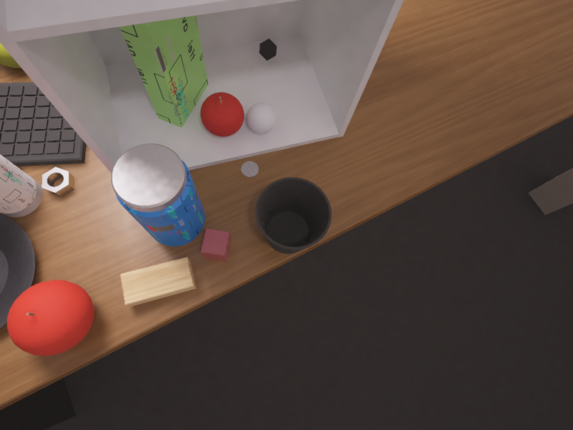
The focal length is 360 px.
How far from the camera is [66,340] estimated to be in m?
0.373

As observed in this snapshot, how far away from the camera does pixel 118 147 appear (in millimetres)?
487

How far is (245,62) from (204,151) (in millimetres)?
170

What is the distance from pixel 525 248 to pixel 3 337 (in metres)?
1.635

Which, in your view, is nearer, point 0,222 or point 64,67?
point 64,67

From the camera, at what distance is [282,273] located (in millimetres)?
1306

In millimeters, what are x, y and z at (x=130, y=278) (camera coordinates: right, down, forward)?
(-187, 76, 428)

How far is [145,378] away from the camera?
1.154 metres

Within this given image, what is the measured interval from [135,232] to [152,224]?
0.112 metres

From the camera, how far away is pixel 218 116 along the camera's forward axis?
0.470 metres

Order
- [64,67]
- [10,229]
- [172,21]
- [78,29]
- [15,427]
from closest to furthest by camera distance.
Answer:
[78,29], [64,67], [172,21], [10,229], [15,427]

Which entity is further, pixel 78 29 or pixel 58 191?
pixel 58 191

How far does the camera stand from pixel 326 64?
0.515 m

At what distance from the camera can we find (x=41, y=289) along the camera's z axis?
37.3cm

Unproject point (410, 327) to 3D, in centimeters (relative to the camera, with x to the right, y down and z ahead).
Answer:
(44.7, 40.4, 128.4)

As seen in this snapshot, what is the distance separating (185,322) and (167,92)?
95.4 centimetres

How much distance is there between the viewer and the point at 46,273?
443mm

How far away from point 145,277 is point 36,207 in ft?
0.601

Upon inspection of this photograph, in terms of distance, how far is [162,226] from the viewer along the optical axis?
15.10 inches

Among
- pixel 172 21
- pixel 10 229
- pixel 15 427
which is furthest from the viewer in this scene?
pixel 15 427

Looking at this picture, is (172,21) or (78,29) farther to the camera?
(172,21)

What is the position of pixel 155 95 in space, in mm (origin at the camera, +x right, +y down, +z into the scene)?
(-170, -155, 463)

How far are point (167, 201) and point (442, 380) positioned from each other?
125.1cm
